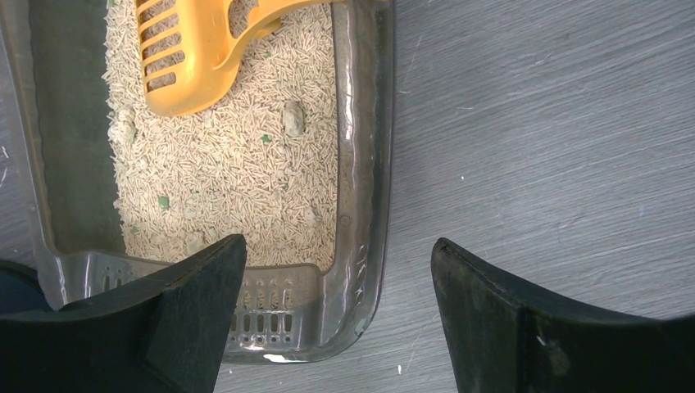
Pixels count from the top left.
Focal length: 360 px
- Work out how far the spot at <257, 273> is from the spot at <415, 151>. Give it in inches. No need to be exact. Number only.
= 6
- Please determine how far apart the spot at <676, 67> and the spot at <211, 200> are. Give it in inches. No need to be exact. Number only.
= 14
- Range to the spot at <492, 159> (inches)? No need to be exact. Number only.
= 11
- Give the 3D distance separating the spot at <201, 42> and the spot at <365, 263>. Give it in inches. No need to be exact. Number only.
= 7
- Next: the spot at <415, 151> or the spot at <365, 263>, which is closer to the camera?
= spot at <365, 263>
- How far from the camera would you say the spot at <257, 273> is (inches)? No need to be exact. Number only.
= 9
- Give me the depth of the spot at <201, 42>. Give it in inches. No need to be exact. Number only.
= 9
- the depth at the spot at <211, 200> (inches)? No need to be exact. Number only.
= 11
